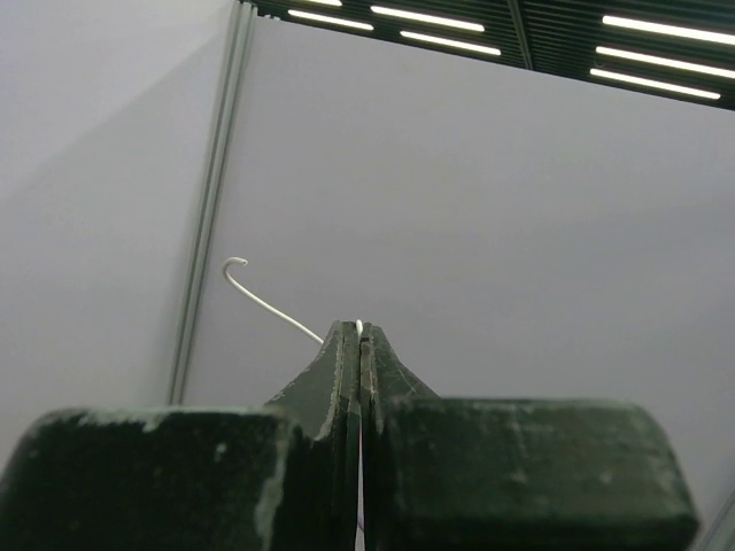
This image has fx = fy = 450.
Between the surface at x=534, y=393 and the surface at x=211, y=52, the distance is 819 millimeters.
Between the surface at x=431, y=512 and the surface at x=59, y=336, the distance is 863 millimeters.
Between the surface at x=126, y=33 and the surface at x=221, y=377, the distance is 665 millimeters.
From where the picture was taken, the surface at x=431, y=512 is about 30 millimeters away.
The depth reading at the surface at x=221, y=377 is 986 millimeters.
